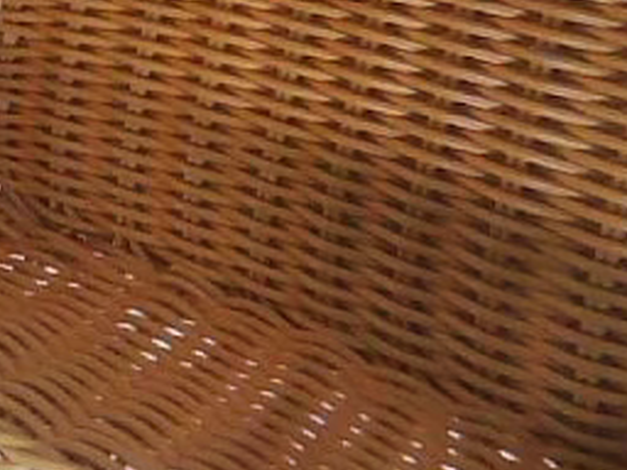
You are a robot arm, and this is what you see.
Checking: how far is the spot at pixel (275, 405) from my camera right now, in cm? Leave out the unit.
29.7
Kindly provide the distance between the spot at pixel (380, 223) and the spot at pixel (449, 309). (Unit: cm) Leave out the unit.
2.6
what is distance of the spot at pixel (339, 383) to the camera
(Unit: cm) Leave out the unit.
30.7
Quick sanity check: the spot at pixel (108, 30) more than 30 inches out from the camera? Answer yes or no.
no
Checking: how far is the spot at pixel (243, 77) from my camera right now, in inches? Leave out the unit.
12.7
